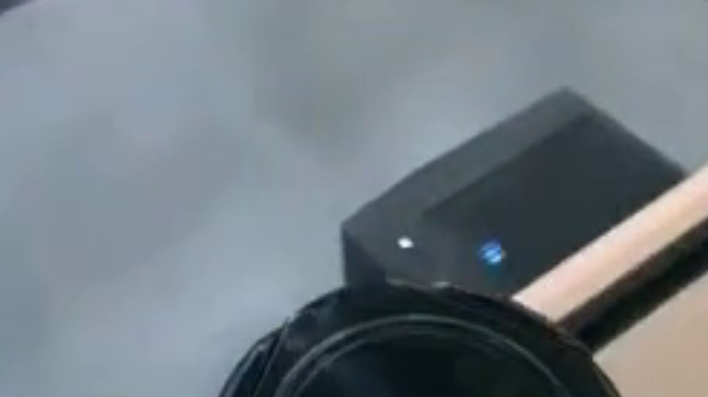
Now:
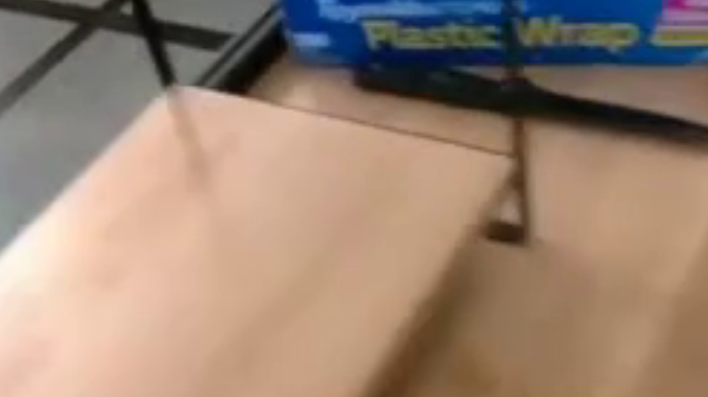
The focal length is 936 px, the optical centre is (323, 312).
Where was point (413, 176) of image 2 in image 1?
out of view
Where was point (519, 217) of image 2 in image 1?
out of view
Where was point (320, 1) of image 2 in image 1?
out of view
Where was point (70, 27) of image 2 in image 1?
out of view
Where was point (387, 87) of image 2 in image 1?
out of view
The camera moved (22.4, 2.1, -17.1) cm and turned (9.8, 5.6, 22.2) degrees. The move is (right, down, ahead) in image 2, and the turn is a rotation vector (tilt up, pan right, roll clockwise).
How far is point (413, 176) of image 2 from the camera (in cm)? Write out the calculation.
Same point in image 1: out of view, so can't triangulate
Estimated depth: about 40.2 cm
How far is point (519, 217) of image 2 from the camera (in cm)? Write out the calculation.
Same point in image 1: out of view, so can't triangulate
Estimated depth: about 43.4 cm
